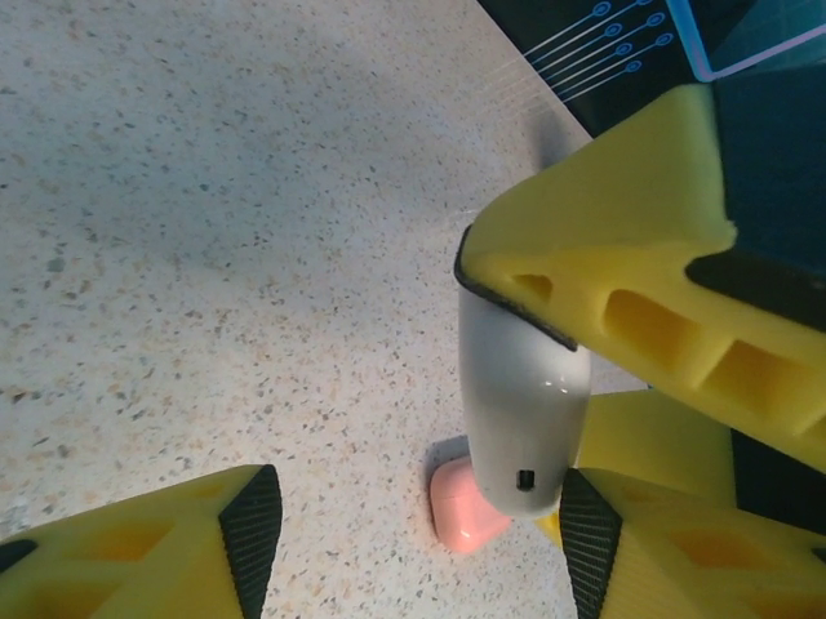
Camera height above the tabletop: 16.7 centimeters
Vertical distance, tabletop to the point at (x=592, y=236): 15.0 centimeters
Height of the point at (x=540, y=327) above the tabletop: 13.7 centimeters
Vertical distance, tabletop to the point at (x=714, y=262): 16.2 centimeters
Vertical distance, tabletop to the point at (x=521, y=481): 12.2 centimeters
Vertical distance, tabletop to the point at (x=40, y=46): 0.0 centimeters
